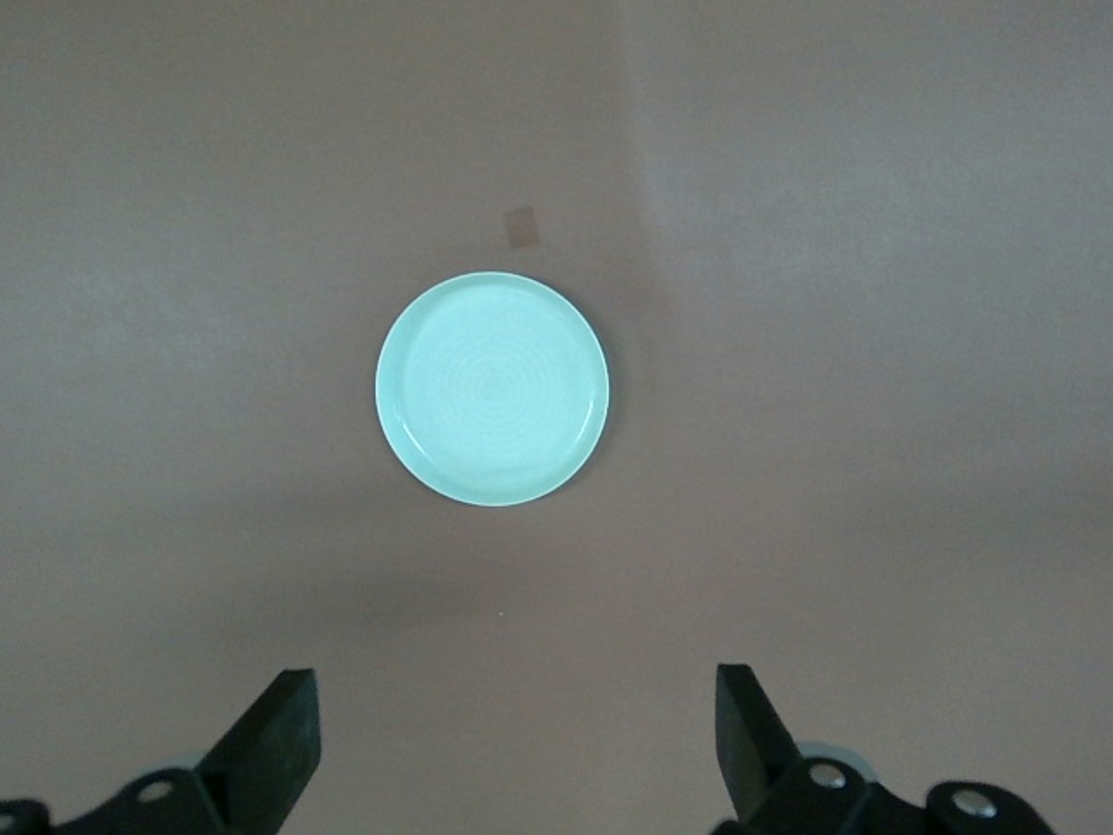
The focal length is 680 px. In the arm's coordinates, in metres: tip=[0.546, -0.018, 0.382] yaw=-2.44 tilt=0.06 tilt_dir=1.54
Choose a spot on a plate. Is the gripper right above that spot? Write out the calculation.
Plate: pixel (493, 387)
Spot straight below the gripper: (568, 438)
Gap right in the image: about -0.060 m
Gap up in the image: about 0.043 m
Image right, in the arm's axes = (cos(yaw), sin(yaw)) = (cos(-2.44), sin(-2.44)) = (-0.764, -0.645)
Image up, in the arm's axes = (-sin(yaw), cos(yaw)) = (0.645, -0.764)
Move = gap right * image right + gap up * image up = -0.060 * (-0.764, -0.645) + 0.043 * (0.645, -0.764) = (0.074, 0.006) m
Goal = tip + move = (0.546, -0.018) + (0.074, 0.006) = (0.620, -0.012) m
Length of the move = sqrt(0.074^2 + 0.006^2) = 0.074 m
Lined up (within 0.02 m)? 0.074 >= 0.02, so no
